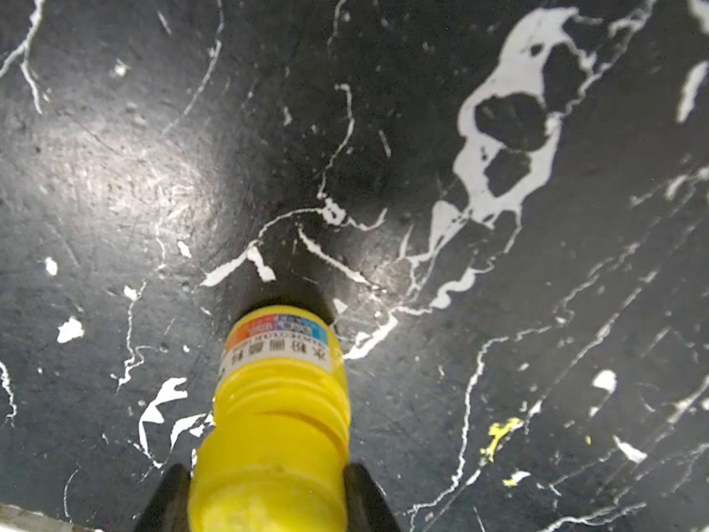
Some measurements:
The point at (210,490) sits 0.077 metres from the camera.
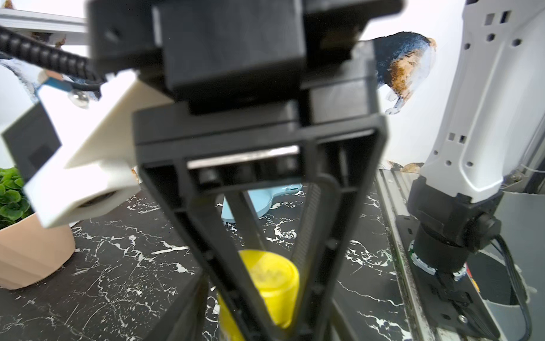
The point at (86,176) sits 0.072 metres from the camera.
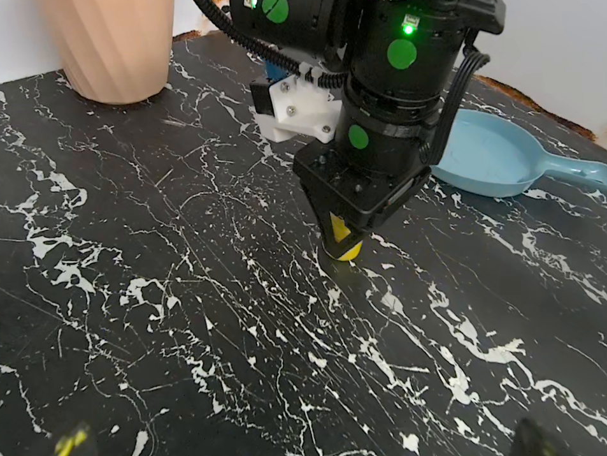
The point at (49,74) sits 0.482 metres from the camera.
